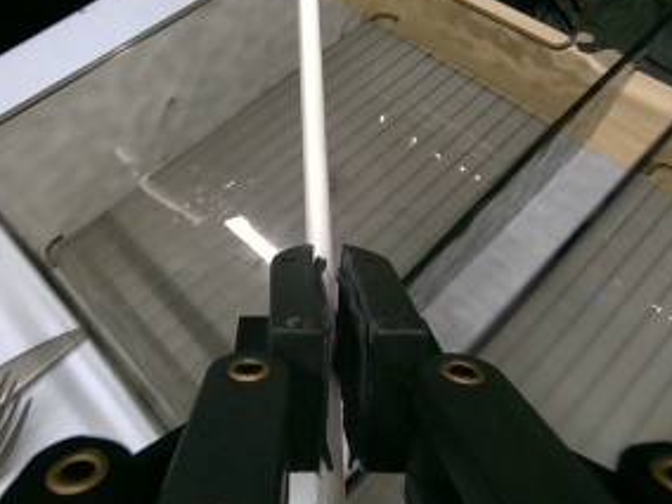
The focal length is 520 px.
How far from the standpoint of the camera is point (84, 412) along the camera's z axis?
207 mm

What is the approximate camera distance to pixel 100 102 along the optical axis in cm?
21.5

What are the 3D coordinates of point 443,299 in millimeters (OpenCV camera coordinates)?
(47, 21, 238)

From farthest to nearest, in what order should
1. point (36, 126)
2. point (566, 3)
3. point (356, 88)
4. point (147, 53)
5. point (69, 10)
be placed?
point (69, 10), point (356, 88), point (566, 3), point (147, 53), point (36, 126)

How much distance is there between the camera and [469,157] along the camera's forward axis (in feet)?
0.908

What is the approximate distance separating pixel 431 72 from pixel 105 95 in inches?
7.29

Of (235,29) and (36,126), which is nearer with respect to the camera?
(36,126)

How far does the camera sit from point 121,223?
0.251 m

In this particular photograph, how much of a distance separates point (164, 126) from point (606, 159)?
22.6 cm

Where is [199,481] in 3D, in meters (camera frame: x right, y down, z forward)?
(-0.013, 0.022, 0.049)

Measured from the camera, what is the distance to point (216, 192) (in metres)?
0.261

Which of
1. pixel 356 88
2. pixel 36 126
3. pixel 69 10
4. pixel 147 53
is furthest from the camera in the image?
pixel 69 10

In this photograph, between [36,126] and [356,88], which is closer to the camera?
[36,126]

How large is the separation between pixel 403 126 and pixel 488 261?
0.089 m

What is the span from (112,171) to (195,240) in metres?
0.054

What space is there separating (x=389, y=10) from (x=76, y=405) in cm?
28.5

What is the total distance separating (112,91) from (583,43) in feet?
0.741

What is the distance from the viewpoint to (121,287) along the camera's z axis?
235mm

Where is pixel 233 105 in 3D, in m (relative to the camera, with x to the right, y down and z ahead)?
(-0.058, -0.082, 0.281)

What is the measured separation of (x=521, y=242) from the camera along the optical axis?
0.254m

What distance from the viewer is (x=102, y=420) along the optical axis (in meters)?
0.206

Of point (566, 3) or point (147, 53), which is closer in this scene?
point (147, 53)

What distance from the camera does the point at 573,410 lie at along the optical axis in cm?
21.6
